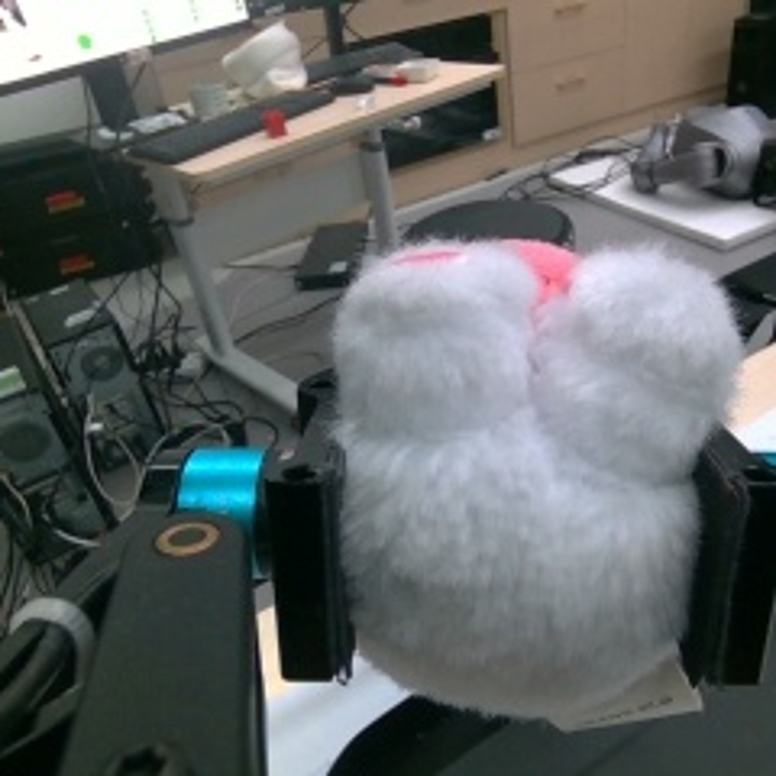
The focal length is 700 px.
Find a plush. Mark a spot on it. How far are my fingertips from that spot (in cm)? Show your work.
Where the fingertips would meet: pixel (495, 426), depth ≈ 11.2 cm
Plush: pixel (528, 486), depth ≈ 7.5 cm
Ahead = object depth − fingertip depth = 7.5 − 11.2 = -3.7 cm
Right of the fingertips ≈ 0.0 cm
Down from the fingertips ≈ 0.4 cm
Straight-line distance = √(ahead² + right² + down²) = √((-3.7)² + 0.0² + 0.4²) = 3.7 cm
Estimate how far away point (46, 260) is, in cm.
234.1
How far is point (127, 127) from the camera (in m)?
1.448
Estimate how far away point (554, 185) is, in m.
2.619
